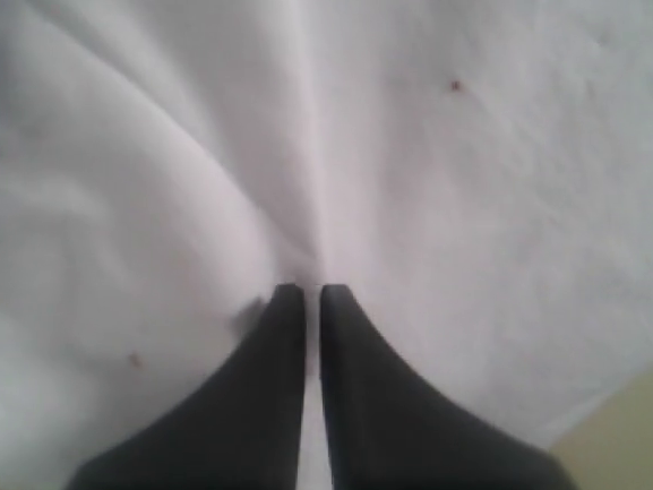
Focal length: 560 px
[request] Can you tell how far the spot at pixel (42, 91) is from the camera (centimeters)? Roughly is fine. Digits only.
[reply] 13
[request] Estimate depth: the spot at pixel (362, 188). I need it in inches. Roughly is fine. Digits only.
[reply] 6
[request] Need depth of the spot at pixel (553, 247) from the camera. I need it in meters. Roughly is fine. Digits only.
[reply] 0.17
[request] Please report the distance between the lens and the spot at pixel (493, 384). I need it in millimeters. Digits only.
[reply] 182
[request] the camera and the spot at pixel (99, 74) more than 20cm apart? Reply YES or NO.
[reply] NO
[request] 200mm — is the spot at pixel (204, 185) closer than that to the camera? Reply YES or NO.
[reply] YES
